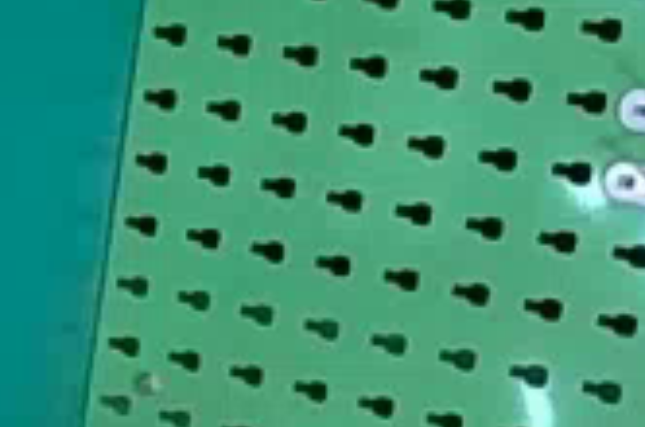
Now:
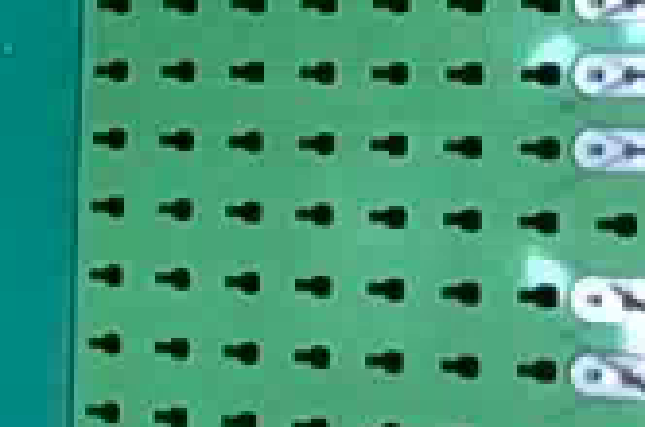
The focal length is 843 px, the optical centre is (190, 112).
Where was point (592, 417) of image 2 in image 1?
[618, 219]
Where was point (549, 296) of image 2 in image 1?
[598, 103]
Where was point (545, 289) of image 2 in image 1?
[596, 95]
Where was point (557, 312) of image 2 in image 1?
[603, 118]
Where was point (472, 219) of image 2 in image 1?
[535, 21]
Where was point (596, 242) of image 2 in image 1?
out of view
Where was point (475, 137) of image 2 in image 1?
out of view
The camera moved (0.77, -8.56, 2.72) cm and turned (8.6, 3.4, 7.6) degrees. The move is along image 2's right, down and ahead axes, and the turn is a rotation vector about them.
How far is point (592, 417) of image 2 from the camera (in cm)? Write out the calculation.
Match in image 1: (618, 219)
Lens distortion: small
With the camera's turn undone = (618, 219) rotated by (-8.6, -3.4, -7.6) degrees = (585, 291)
Parallax in y = 291 - 417 = -126 px
Pixels from centre = 291 - 112 = 179 px
Depth = (focal length * move down - pixels from centre * move ahead) / parallax = (843 * (-8.56) - 179 * 2.72) / (-126) = (-7216.08 - 486.88) / (-126) = -7702.96 / (-126) = 61.1 cm
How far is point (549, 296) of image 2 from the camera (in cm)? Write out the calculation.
Match in image 1: (598, 103)
Lens distortion: small
With the camera's turn undone = (598, 103) rotated by (-8.6, -3.4, -7.6) degrees = (543, 179)
Parallax in y = 179 - 296 = -117 px
Pixels from centre = 179 - 112 = 67 px
Depth = (focal length * move down - pixels from centre * move ahead) / parallax = (843 * (-8.56) - 67 * 2.72) / (-117) = (-7216.08 - 182.24) / (-117) = -7398.32 / (-117) = 63.2 cm
